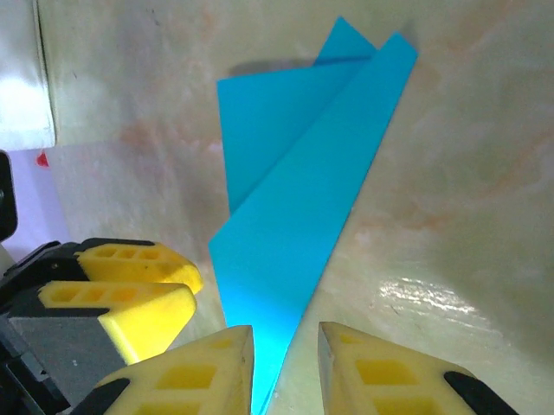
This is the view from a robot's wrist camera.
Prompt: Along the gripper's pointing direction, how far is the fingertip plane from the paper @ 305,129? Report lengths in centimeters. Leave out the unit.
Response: 5.1

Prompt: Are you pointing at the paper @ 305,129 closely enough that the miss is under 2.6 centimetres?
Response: no

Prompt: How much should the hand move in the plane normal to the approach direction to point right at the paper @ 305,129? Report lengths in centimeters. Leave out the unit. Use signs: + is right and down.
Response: [0.7, -4.7]

